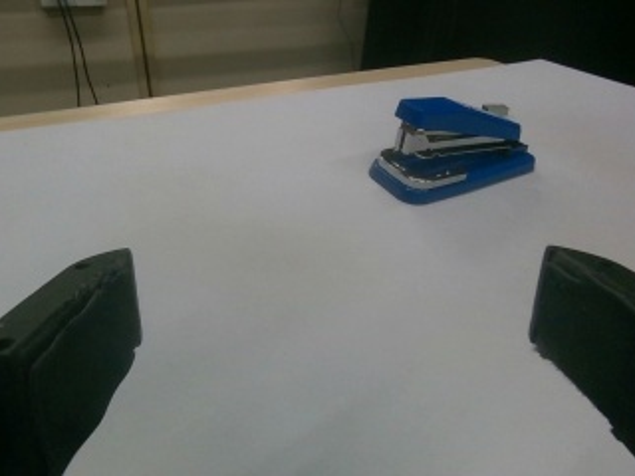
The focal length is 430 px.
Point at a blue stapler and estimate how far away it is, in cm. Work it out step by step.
Position in the image: (459, 151)
Endpoints: (371, 165), (512, 123)
Apparent size = sqrt((512 - 371)**2 + (165 - 123)**2) = 147 px
Real size ~ 11.1 cm
Distance from the camera = focal length * real size / apparent size = 430 * 11.1 / 147 = 32.5 cm
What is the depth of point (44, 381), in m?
0.061
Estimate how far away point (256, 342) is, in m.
0.198
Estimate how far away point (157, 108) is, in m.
0.470
